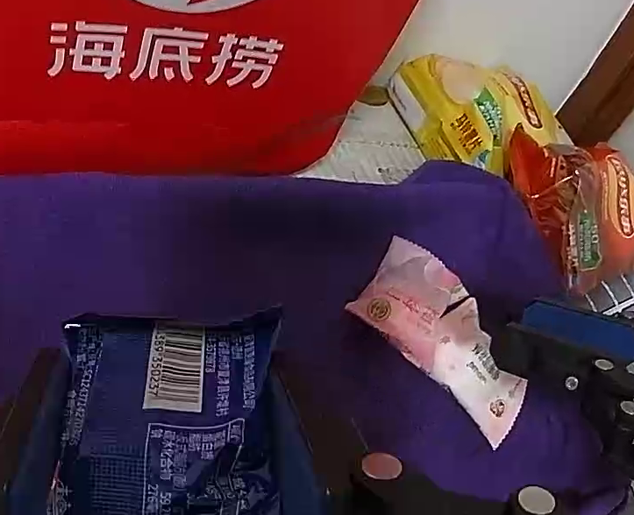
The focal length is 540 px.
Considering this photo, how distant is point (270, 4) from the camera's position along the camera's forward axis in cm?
19.3

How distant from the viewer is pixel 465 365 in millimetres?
270

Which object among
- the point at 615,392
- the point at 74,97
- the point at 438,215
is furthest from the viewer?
the point at 438,215

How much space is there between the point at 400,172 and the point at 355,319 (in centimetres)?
13.9

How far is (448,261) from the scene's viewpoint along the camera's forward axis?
0.319 metres

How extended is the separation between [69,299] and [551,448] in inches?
10.73

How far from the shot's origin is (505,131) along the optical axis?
37.3 cm

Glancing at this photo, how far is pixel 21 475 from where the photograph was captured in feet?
0.217

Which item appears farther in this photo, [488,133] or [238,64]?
[488,133]

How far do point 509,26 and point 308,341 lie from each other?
0.378 meters

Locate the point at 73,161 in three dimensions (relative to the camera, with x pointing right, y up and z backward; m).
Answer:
(-0.109, 0.044, -0.223)

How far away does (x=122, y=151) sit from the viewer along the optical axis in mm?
232

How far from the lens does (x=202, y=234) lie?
0.795ft

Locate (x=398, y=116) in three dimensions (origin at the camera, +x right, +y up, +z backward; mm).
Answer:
(67, 107, -412)

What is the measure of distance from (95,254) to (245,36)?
0.112 metres

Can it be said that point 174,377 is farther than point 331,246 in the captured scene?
No

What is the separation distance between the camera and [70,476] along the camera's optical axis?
8.9 cm

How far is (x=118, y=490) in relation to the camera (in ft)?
0.293

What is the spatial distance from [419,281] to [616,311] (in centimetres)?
23.6

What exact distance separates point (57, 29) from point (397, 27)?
152 millimetres

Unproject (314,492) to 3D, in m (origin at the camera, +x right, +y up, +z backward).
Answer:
(0.001, -0.035, -0.075)

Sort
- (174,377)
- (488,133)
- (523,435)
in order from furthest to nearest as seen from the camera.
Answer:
(488,133)
(523,435)
(174,377)
